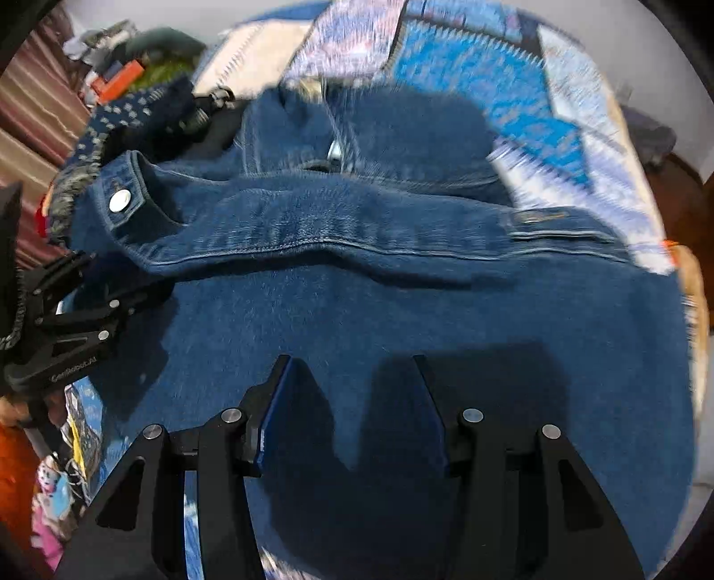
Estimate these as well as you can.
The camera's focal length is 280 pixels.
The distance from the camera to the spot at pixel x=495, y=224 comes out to one hundred eighteen millimetres.
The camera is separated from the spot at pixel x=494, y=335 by one hundred eleven millimetres.
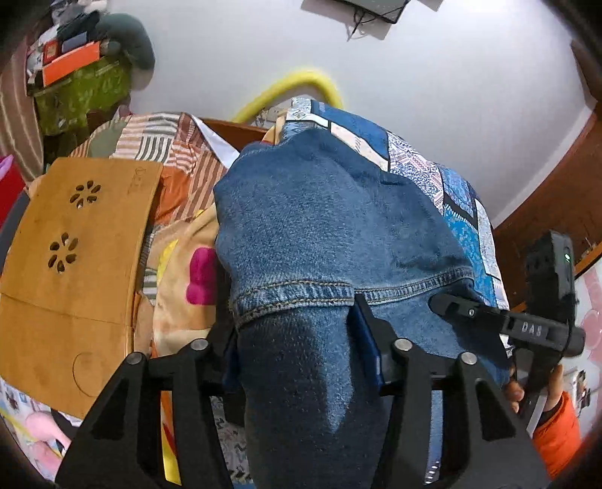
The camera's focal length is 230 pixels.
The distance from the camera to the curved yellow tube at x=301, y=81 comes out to nine hundred eight millimetres.
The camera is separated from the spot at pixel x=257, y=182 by one hundred thirty-three millimetres.
